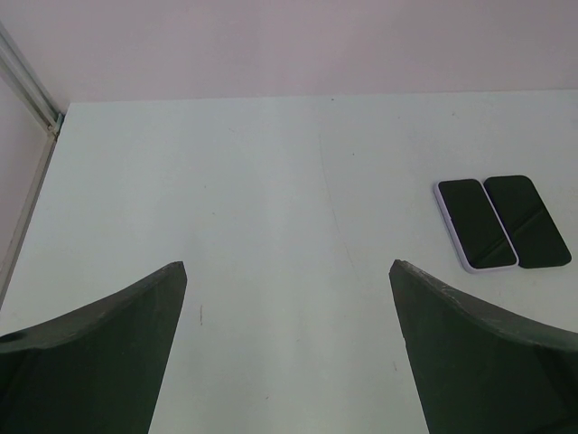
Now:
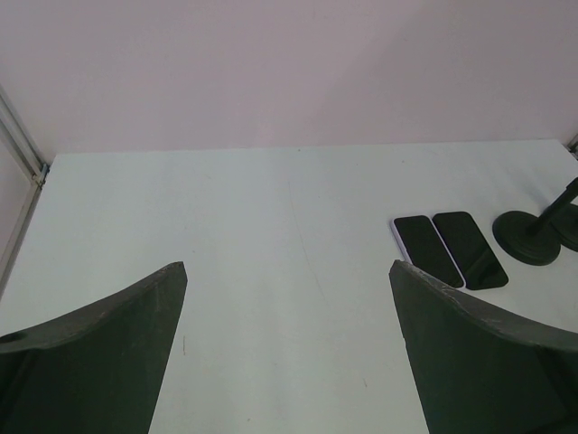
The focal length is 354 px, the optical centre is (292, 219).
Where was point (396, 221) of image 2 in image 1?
[440, 185]
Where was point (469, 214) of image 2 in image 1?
[528, 179]
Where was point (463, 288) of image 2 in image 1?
[514, 267]
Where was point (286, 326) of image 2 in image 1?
[311, 301]
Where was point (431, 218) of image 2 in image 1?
[482, 182]
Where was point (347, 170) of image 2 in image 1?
[386, 124]
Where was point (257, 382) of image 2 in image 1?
[277, 360]
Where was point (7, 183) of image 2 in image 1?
[21, 136]
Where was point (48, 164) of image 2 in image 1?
[63, 113]
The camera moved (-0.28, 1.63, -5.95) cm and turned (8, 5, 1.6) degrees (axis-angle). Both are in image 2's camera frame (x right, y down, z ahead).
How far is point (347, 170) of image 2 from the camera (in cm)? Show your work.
Match in image 1: (386, 124)
Lens distortion: small
With the camera's turn undone = (386, 124) rotated by (-8, -5, -1.6) degrees = (350, 175)
Shift in y = 175 - 170 = 5 px, too small to triangulate
Depth ≈ 70.3 cm
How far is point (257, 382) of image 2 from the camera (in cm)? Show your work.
Match in image 1: (277, 360)
Lens distortion: small
With the camera's turn undone = (277, 360) rotated by (-8, -5, -1.6) degrees = (249, 423)
Shift in y = 423 - 382 = 41 px
Pixels from centre = 423 - 219 = 204 px
Depth = (focal length × move down - pixels from centre × move ahead) / shift = (354 × 1.63 - 204 × (-5.95)) / 41 = (577.02 - (-1213.8)) / 41 = 1790.82 / 41 = 43.7 cm
